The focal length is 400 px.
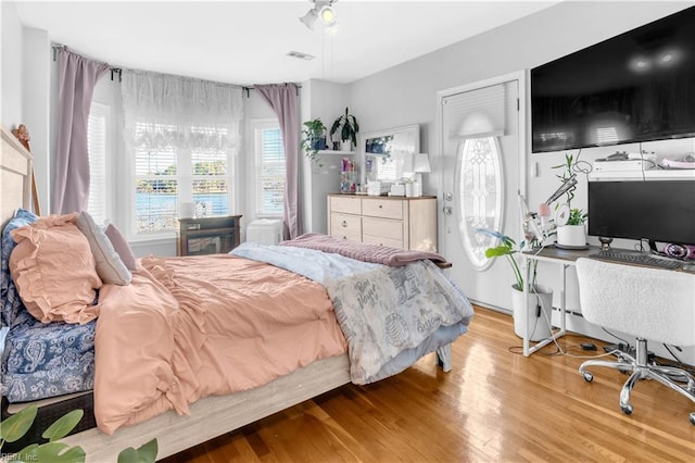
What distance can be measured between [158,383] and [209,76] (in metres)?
4.57

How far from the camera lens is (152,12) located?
329 centimetres

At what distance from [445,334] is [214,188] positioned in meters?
4.18

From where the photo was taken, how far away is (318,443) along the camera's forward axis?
187 cm

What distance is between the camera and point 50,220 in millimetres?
1767

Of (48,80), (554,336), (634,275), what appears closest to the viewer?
(634,275)

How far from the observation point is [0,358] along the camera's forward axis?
135 cm

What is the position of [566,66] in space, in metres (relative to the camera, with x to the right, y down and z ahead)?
(1.60, -1.21, 2.93)

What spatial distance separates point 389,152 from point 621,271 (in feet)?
10.3

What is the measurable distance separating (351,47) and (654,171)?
9.58 feet

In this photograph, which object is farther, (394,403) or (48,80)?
(48,80)

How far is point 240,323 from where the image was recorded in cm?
175

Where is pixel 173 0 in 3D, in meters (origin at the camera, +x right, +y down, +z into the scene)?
(-1.36, -1.79, 3.11)

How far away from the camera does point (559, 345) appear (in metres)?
3.00

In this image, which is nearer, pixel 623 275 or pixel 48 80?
pixel 623 275

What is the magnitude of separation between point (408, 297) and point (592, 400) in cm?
114

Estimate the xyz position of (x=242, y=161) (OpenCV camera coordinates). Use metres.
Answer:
(-1.51, -1.01, 5.75)

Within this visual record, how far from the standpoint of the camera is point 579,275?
2236 mm

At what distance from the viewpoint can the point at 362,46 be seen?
4113mm

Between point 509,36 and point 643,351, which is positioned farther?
point 509,36

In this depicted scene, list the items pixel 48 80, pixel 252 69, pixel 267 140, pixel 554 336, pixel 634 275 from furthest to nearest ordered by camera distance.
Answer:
pixel 267 140 → pixel 252 69 → pixel 48 80 → pixel 554 336 → pixel 634 275

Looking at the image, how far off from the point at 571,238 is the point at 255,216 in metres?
4.23

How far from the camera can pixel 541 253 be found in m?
2.71
